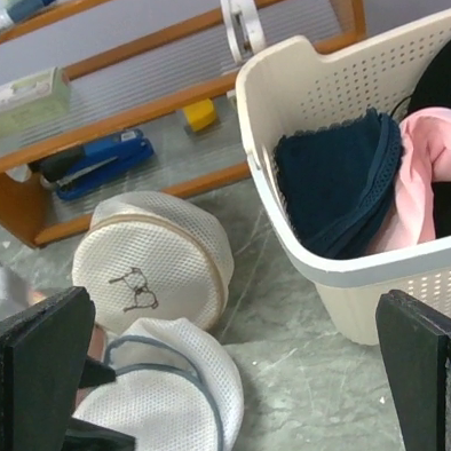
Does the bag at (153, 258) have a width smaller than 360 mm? Yes
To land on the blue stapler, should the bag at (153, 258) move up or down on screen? Up
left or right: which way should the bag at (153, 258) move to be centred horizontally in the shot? Right
